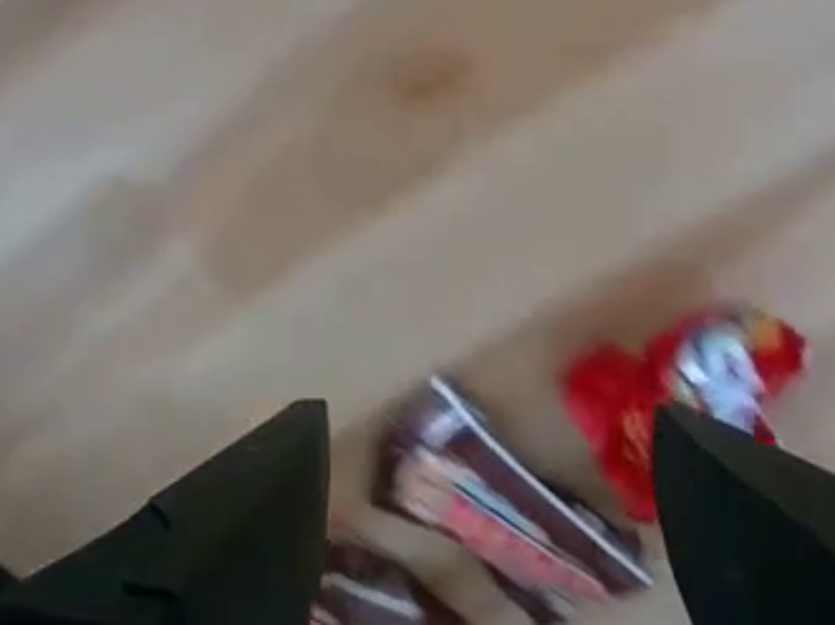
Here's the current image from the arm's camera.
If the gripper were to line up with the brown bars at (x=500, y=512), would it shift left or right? Right
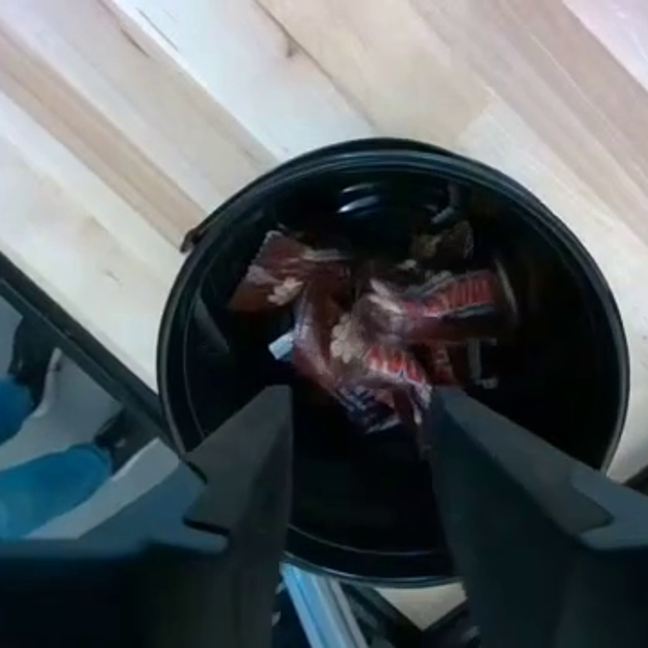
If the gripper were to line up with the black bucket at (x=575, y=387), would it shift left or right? Right
